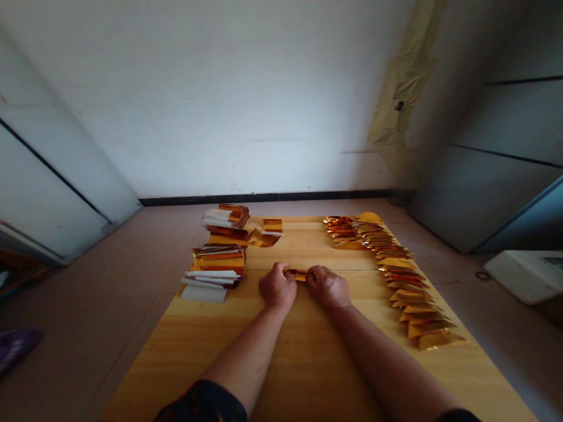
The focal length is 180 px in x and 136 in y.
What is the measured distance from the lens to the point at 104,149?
4.836 feet

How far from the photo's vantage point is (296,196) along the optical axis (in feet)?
6.024

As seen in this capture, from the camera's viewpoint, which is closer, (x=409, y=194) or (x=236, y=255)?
(x=236, y=255)

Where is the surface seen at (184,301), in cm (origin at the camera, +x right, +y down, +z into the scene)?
(-21.7, 27.1, 42.7)

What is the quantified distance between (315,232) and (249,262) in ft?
0.784

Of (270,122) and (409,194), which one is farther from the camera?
(409,194)

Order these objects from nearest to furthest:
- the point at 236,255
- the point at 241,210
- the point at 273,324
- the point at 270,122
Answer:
the point at 273,324 < the point at 236,255 < the point at 241,210 < the point at 270,122

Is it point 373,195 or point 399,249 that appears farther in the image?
point 373,195

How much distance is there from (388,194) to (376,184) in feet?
0.576

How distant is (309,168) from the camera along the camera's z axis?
1.601 m

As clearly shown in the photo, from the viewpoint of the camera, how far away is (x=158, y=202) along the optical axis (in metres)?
1.890

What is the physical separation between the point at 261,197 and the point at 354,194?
0.928 m

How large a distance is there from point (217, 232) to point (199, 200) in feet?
4.489

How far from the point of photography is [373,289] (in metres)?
0.422

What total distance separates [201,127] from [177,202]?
3.157 feet

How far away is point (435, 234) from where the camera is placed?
1.351 m

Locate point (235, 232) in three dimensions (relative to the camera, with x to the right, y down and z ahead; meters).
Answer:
(-0.158, 0.100, 0.649)

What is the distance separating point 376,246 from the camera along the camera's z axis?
1.743 feet

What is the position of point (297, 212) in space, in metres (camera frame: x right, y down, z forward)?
(0.134, 0.014, 1.497)

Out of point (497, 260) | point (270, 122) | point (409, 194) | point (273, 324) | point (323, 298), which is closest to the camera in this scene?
point (273, 324)

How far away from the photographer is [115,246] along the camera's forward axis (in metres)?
1.421

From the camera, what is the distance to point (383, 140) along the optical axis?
137.3 cm

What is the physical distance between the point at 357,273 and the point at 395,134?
4.679ft
